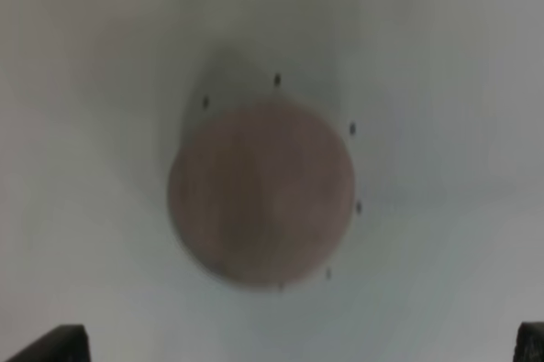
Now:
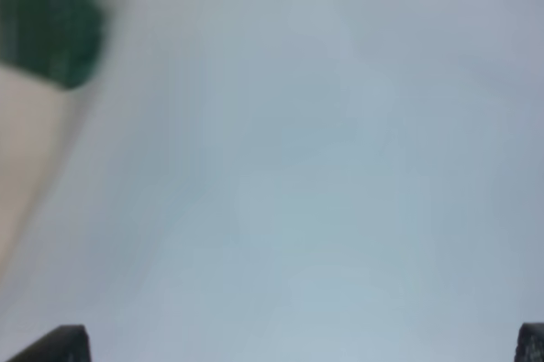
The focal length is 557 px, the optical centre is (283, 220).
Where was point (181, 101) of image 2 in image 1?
out of view
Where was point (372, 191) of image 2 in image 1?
out of view
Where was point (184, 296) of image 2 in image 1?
out of view
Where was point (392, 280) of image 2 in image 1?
out of view
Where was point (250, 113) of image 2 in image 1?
out of view
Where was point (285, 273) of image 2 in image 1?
out of view
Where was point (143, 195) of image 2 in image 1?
out of view
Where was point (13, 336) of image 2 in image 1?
out of view
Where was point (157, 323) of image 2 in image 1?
out of view
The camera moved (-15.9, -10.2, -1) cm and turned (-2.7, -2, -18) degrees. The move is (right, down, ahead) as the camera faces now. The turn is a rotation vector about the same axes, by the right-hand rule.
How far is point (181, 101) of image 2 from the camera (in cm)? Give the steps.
Same point in image 1: out of view, so can't triangulate
Estimated depth: about 23.6 cm
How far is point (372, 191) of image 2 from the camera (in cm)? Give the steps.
Same point in image 1: out of view, so can't triangulate
Estimated depth: about 23.3 cm
